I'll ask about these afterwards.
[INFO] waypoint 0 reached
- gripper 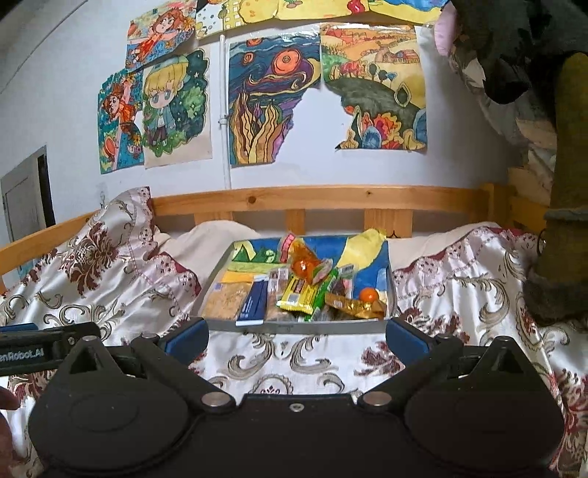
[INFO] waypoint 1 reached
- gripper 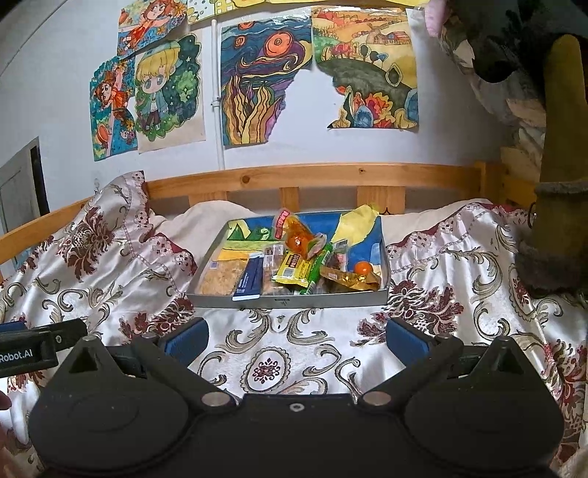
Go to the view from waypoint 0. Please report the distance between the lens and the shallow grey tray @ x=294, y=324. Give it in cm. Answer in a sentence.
As far as I can tell, the shallow grey tray @ x=294, y=324 is 40.6 cm from the camera.
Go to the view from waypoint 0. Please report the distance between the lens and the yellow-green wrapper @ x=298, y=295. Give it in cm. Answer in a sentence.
The camera sees the yellow-green wrapper @ x=298, y=295 at a depth of 43.7 cm.
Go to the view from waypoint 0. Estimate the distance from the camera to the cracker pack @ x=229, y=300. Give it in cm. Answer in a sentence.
The cracker pack @ x=229, y=300 is at a depth of 48.8 cm.
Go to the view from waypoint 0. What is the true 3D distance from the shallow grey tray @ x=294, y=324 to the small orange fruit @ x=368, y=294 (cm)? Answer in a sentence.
The small orange fruit @ x=368, y=294 lies at a distance from the shallow grey tray @ x=294, y=324 of about 12.9 cm.
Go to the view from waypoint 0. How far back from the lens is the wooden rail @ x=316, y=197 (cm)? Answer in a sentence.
The wooden rail @ x=316, y=197 lies at roughly 62.3 cm from the camera.
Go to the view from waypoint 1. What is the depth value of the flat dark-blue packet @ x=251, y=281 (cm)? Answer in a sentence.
Along the camera's viewing axis, the flat dark-blue packet @ x=251, y=281 is 45.8 cm out.
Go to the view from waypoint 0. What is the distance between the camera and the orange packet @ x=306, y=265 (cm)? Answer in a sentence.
The estimated depth of the orange packet @ x=306, y=265 from the camera is 48.6 cm.
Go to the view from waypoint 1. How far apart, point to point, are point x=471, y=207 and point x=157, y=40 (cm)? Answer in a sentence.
From point x=471, y=207 to point x=157, y=40 it is 95.9 cm.
